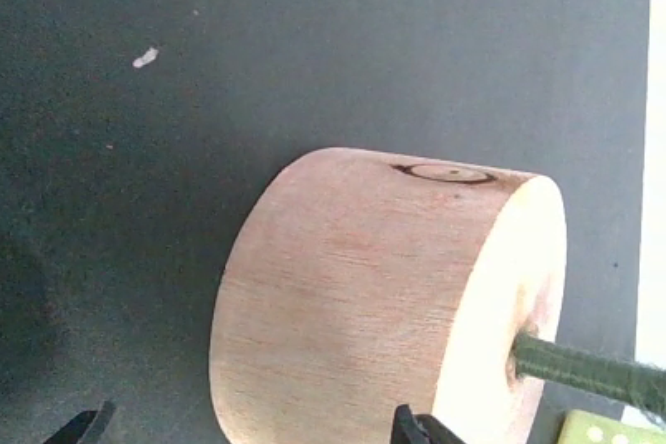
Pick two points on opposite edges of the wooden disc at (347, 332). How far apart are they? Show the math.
Actual size ≈ 6.0 cm
Edges: (216, 314), (508, 356)
Size in the image = √((508 − 216)² + (356 − 314)²) = 295 px
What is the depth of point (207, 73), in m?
0.121
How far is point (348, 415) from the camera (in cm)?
11.6
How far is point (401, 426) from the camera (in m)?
0.088
